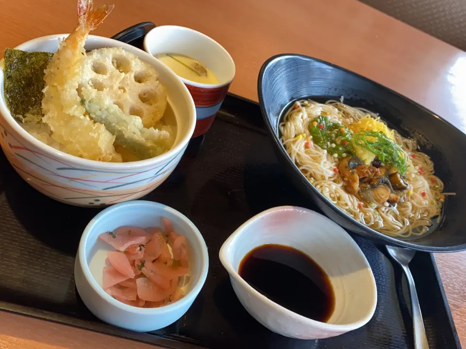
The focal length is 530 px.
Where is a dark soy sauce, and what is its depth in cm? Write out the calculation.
Position in the image: (290, 280)
Endpoints: (246, 254), (334, 307)
Span in pixels = sqrt((334 - 246)**2 + (307 - 254)**2) = 103 px
Actual span ~ 7.3 cm
Distance = focal length * actual span / span in pixels = 530 * 7.3 / 103 = 37.6 cm
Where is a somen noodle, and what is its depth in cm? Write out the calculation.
Position in the image: (335, 185)
Endpoints: (284, 117), (431, 218)
Span in pixels = sqrt((431 - 284)**2 + (218 - 117)**2) = 178 px
Actual span ~ 16.2 cm
Distance = focal length * actual span / span in pixels = 530 * 16.2 / 178 = 48.2 cm
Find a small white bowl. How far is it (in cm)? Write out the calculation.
Position in the image: (322, 252)
Endpoints: (237, 229), (373, 313)
Span in pixels = sqrt((373 - 237)**2 + (313 - 229)**2) = 160 px
Actual span ~ 11.2 cm
Distance = focal length * actual span / span in pixels = 530 * 11.2 / 160 = 37.1 cm
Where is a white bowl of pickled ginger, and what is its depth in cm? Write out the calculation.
Position in the image: (140, 265)
Endpoints: (77, 289), (204, 241)
Span in pixels = sqrt((204 - 77)**2 + (289 - 241)**2) = 136 px
Actual span ~ 8.6 cm
Distance = focal length * actual span / span in pixels = 530 * 8.6 / 136 = 33.5 cm
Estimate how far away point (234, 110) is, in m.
0.475
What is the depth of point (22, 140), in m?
0.297
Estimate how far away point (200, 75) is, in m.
0.456
